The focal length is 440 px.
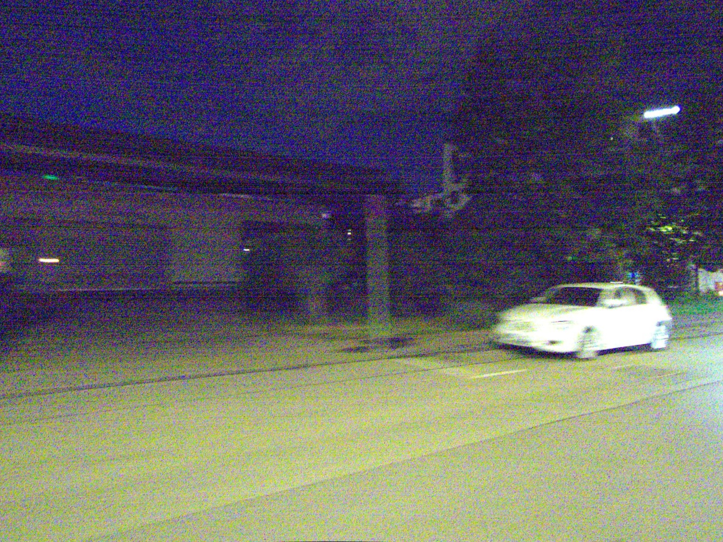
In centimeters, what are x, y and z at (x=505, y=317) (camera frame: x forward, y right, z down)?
(912, 287, 90)

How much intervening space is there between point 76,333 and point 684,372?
35.4 feet

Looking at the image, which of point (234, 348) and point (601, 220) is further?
point (601, 220)

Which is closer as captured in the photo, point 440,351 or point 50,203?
point 440,351

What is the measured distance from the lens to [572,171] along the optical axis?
45.2 ft

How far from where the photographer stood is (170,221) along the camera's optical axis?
1810 centimetres

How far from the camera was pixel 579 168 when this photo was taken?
44.6 feet

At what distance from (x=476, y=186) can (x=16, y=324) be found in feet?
46.1

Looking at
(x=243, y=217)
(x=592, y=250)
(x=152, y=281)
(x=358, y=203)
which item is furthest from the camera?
(x=358, y=203)

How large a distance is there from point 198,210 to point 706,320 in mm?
19346

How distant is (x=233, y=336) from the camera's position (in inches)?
356

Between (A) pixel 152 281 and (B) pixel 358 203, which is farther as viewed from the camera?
(B) pixel 358 203

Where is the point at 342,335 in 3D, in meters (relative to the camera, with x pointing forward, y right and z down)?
(9.70, -0.43, 1.35)

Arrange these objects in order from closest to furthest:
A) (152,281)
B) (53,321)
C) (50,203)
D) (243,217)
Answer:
1. (53,321)
2. (50,203)
3. (152,281)
4. (243,217)

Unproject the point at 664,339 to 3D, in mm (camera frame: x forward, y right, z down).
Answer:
(10469, 6827, 1495)

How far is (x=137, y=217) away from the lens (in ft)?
57.2

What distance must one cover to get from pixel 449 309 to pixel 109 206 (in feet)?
44.2

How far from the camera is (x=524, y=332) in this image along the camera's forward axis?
8.70 m

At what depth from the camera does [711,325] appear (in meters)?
14.3

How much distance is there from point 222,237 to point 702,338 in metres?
16.8

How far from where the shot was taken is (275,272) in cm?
1313

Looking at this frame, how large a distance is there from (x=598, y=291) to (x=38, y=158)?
17679 mm

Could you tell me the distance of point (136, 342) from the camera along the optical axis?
26.2 ft
